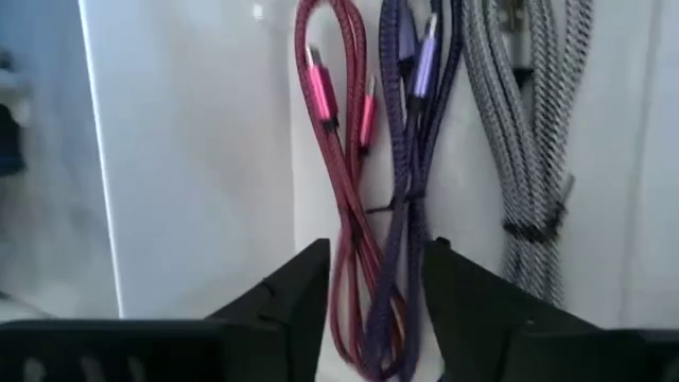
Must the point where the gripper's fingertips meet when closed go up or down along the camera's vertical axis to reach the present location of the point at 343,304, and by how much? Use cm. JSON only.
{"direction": "down", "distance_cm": 2.9}

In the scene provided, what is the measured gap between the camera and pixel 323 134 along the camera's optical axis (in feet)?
0.44

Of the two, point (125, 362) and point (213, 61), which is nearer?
point (125, 362)

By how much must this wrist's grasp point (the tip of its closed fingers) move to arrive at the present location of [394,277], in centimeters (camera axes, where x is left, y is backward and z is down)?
(-0.9, -1.8, 1.2)

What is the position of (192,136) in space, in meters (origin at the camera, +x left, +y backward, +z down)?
(0.049, -0.112, -0.019)

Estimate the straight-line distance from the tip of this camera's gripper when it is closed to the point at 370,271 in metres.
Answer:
0.03

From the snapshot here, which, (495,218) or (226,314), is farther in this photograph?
(495,218)

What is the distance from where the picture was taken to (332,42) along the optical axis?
140mm

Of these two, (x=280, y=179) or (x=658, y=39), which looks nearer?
(x=658, y=39)

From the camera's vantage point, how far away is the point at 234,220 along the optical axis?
0.429 feet

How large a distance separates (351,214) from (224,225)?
0.05 metres

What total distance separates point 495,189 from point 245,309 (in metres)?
0.09

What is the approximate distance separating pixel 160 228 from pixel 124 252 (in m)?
0.01

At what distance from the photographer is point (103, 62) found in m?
0.09

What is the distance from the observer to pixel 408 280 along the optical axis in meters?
0.13

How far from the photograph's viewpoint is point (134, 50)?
0.09 m

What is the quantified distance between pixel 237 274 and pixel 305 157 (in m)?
0.06

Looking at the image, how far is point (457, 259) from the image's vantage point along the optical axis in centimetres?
8.8

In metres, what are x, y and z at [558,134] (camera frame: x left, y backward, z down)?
(-0.067, -0.105, -0.019)

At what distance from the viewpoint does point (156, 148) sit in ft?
0.33

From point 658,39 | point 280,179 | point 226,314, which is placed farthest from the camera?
point 280,179

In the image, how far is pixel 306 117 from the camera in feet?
0.48

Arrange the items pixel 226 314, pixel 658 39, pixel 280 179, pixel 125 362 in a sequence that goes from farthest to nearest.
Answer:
pixel 280 179 → pixel 658 39 → pixel 226 314 → pixel 125 362

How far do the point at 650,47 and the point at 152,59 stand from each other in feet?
0.47

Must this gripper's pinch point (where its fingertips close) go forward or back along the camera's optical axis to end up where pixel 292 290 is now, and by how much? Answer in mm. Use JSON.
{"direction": "back", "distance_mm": 38}

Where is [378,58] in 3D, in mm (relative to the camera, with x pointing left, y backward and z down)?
(-13, -129, -51)

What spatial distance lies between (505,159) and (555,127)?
0.02 m
